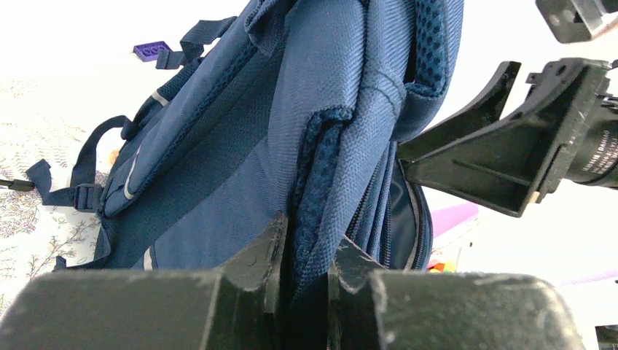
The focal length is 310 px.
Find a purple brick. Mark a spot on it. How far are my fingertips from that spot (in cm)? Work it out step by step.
Where the fingertips would meet: at (306, 218), depth: about 14.9 cm
Purple brick: at (151, 49), depth: about 58.3 cm
Forward = object depth - fingertip depth = 58.3 - 14.9 = 43.4 cm
Right of the fingertips: about -29.6 cm
Down from the fingertips: about -26.0 cm
Distance = sqrt(forward^2 + right^2 + down^2) = sqrt(43.4^2 + (-29.6)^2 + (-26.0)^2) = 58.6 cm
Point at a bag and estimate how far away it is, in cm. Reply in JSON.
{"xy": [342, 95], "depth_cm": 9.5}
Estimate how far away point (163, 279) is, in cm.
3.4
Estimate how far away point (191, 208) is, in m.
0.225
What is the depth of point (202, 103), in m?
0.196
